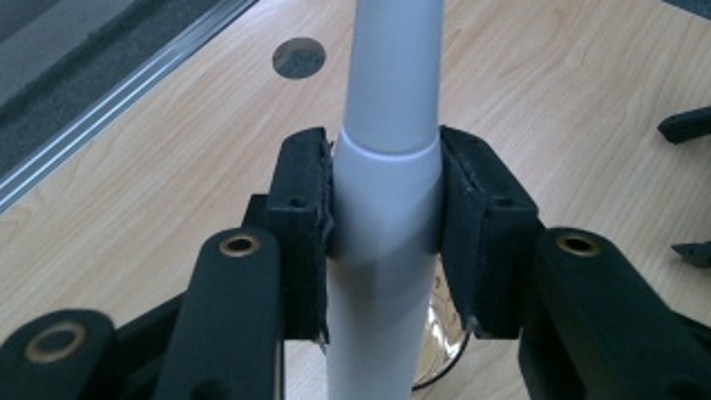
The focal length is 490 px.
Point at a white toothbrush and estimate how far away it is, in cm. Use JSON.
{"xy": [394, 86], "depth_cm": 8.3}
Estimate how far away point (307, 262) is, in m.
0.08
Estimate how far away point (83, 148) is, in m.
0.42
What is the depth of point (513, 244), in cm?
7.6
